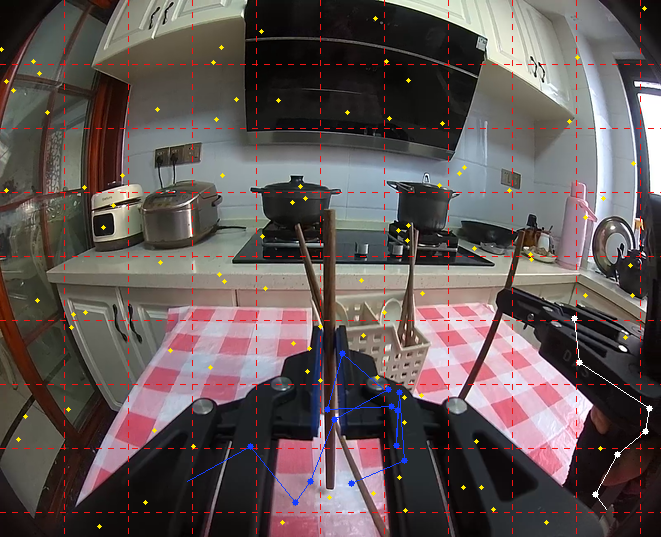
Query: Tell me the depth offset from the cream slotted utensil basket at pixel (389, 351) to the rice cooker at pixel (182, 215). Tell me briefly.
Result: Estimated 41.6 centimetres.
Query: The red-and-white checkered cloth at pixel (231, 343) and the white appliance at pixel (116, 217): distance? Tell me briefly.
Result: I get 70.7 centimetres.
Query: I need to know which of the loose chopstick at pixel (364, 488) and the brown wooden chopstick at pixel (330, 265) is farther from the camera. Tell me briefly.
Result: My answer is the loose chopstick.
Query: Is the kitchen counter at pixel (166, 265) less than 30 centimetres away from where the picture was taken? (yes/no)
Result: No
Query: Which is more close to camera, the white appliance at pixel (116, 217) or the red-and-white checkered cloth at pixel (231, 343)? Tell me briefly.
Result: The red-and-white checkered cloth is closest.
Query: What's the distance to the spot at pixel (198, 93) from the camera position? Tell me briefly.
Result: 85.5 centimetres.
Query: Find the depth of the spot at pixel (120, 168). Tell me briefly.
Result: About 90.0 centimetres from the camera.
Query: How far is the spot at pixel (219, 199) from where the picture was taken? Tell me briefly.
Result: Around 90.9 centimetres.
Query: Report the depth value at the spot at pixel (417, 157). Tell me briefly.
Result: Roughly 108.1 centimetres from the viewpoint.
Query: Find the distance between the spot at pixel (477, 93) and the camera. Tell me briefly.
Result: Roughly 95.8 centimetres from the viewpoint.
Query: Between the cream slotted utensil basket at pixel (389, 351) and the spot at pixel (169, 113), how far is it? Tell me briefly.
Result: About 132.3 centimetres apart.
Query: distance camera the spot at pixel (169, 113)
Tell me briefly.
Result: It's roughly 86.6 centimetres from the lens.
